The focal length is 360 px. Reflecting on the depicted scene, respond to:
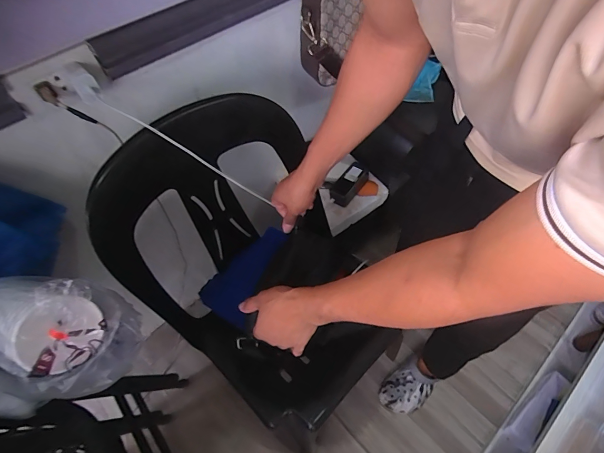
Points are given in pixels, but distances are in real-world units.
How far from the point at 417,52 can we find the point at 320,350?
564 mm

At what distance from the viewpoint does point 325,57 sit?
720 millimetres

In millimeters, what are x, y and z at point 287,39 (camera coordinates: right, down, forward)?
(-28, -395, 759)

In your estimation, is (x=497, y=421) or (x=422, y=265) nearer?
(x=422, y=265)

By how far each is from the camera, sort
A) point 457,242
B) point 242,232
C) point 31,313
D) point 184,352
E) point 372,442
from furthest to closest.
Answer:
point 184,352, point 372,442, point 242,232, point 31,313, point 457,242

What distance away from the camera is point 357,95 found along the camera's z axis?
48.7 cm

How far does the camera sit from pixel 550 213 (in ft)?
0.622

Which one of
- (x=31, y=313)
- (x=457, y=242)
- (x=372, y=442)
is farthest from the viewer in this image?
(x=372, y=442)

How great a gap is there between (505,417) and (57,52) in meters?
1.272

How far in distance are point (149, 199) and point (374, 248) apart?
816mm

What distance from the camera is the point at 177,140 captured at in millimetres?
588

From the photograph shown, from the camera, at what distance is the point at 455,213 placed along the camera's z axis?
554 mm

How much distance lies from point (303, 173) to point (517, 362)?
0.929 metres

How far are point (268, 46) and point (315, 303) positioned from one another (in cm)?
56.7

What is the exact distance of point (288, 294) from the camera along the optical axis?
1.586 ft

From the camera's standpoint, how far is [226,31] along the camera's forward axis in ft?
2.142

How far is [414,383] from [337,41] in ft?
2.951

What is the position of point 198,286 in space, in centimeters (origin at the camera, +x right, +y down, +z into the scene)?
(-28.3, 16.6, 102.0)

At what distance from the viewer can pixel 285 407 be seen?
26.32 inches

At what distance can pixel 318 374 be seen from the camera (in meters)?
0.698

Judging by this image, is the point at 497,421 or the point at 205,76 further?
the point at 497,421

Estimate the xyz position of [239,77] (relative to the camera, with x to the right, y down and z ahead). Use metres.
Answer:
(-0.127, -0.310, 0.755)

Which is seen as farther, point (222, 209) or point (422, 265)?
point (222, 209)
